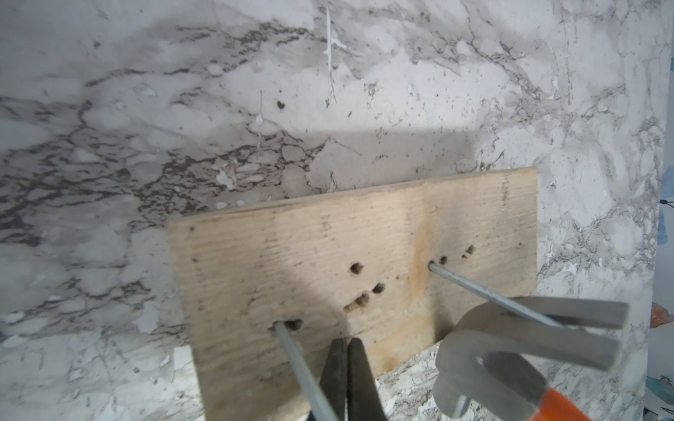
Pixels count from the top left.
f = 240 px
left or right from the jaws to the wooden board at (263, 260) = left
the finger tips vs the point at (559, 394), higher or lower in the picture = higher
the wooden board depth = 7.9 centimeters
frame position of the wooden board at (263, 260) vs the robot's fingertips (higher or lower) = higher
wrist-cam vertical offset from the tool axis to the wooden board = up by 3.9 centimeters
